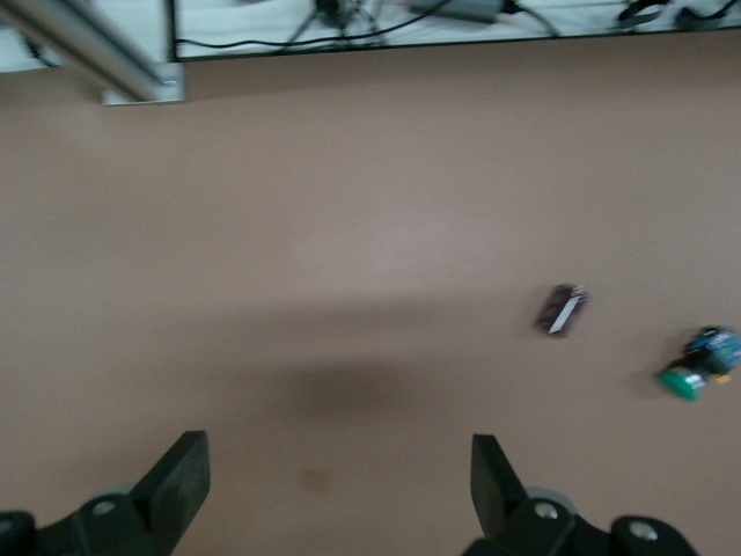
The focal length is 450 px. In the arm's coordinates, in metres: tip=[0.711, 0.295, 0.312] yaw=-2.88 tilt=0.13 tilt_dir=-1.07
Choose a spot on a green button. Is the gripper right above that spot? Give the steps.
Green button: at (697, 365)
Going straight down, the gripper lands at: (370, 340)
Error right in the image ≈ 0.332 m
Error up in the image ≈ -0.028 m
Image right, in the arm's axes = (cos(yaw), sin(yaw)) = (cos(-2.88), sin(-2.88)) = (-0.966, -0.259)
Image up, in the arm's axes = (-sin(yaw), cos(yaw)) = (0.259, -0.966)
Move = error right · image right + error up · image up = 0.332 · (-0.966, -0.259) + (-0.028) · (0.259, -0.966) = (-0.328, -0.059) m
Goal = tip + move = (0.711, 0.295) + (-0.328, -0.059) = (0.383, 0.236) m
Distance to move = √((-0.328)² + (-0.059)²) = 0.333 m
Lined up (within 0.02 m)? 0.333 ≥ 0.02, so no
